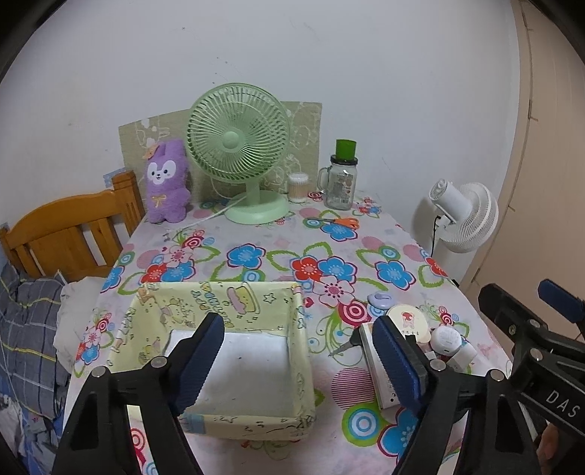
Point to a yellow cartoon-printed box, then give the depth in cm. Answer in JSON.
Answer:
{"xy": [299, 367], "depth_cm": 17.5}

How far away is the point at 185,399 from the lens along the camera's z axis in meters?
0.06

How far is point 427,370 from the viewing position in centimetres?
6.5

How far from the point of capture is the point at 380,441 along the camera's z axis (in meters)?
0.17

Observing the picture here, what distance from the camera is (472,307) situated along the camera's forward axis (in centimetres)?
32.4

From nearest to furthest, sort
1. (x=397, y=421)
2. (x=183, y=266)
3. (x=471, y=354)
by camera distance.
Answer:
(x=397, y=421), (x=471, y=354), (x=183, y=266)

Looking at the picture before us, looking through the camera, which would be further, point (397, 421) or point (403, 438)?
point (397, 421)

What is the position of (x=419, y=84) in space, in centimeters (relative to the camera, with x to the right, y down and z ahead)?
(43.0, -54.0, 57.5)

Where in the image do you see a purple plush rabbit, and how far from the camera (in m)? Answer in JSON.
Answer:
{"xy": [166, 182], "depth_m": 0.521}

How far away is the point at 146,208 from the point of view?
0.63 m

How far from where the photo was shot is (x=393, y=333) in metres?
0.09

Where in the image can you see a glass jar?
(342,184)

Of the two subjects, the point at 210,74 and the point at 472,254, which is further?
the point at 472,254

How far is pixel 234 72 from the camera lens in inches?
19.36

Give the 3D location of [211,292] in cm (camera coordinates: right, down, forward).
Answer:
(-9.5, 6.3, 25.2)

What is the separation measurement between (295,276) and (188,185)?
1.506 ft

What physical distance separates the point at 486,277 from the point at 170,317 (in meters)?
1.52

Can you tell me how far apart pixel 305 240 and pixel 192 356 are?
42.8 cm

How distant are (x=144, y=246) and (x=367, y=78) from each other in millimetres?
776

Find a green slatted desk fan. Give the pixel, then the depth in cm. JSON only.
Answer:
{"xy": [239, 146], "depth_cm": 41.0}

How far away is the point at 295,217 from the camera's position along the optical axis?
22.93 inches
